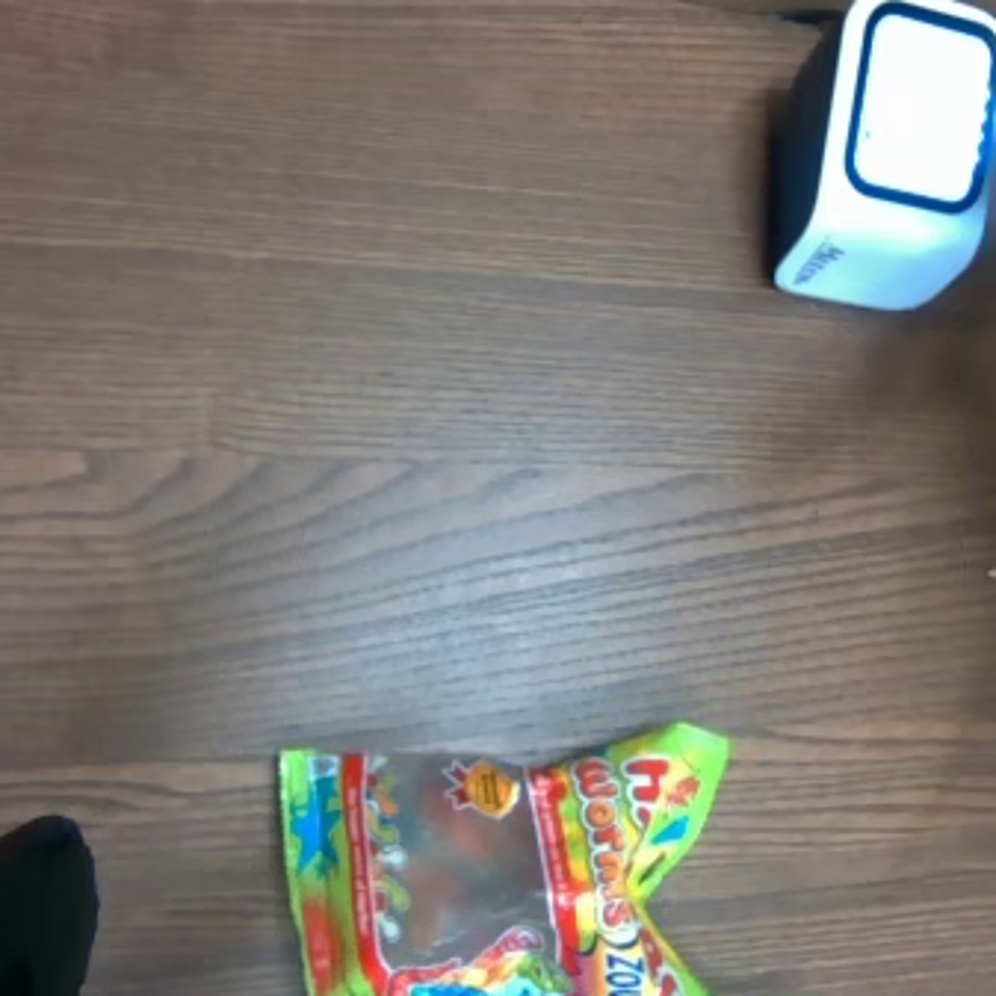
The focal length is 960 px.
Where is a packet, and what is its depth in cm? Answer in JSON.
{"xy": [480, 867], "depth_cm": 35.8}
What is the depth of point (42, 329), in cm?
38.7
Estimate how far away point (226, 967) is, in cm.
36.5
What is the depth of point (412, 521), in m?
0.415
